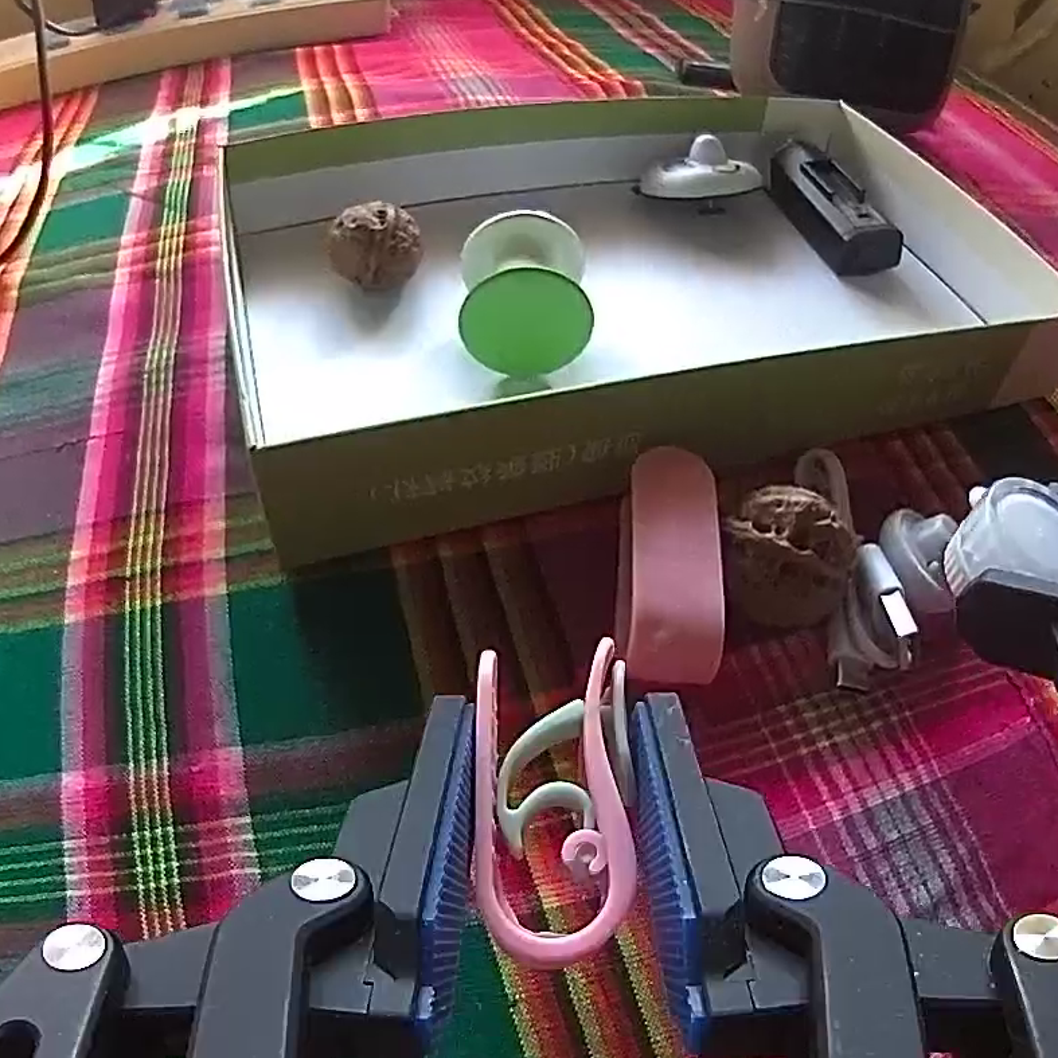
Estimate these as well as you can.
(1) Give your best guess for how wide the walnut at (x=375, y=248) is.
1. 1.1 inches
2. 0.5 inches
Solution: 1
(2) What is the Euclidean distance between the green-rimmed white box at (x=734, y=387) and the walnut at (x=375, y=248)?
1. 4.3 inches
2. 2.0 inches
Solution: 1
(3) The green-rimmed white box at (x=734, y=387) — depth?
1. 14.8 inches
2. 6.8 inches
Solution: 2
